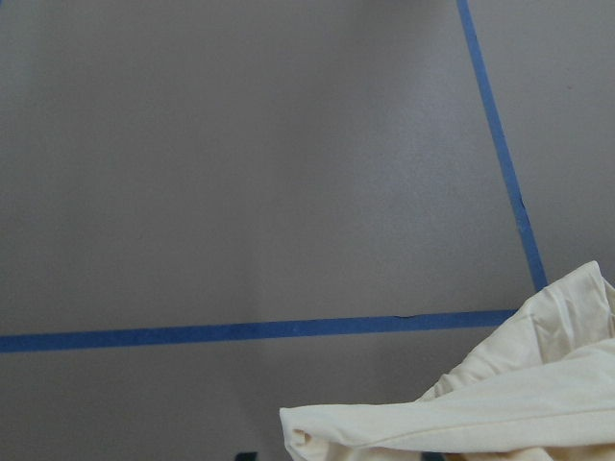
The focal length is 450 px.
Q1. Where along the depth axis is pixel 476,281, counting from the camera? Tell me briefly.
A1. Around 11.8 inches.

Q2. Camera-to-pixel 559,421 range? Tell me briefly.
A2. About 9.1 inches from the camera.

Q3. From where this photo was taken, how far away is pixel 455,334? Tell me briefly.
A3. Maybe 11.2 inches.

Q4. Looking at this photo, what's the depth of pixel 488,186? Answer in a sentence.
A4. It's 12.9 inches away.

